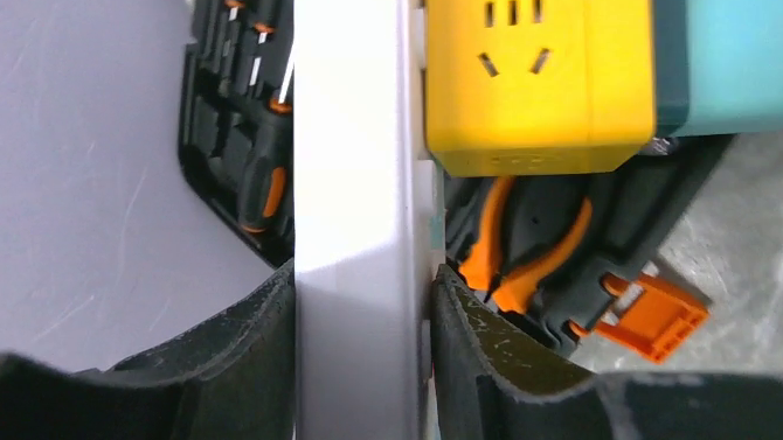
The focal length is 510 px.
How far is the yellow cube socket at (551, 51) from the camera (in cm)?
12.8
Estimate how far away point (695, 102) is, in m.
0.14
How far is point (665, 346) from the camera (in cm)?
23.1
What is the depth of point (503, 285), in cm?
25.2
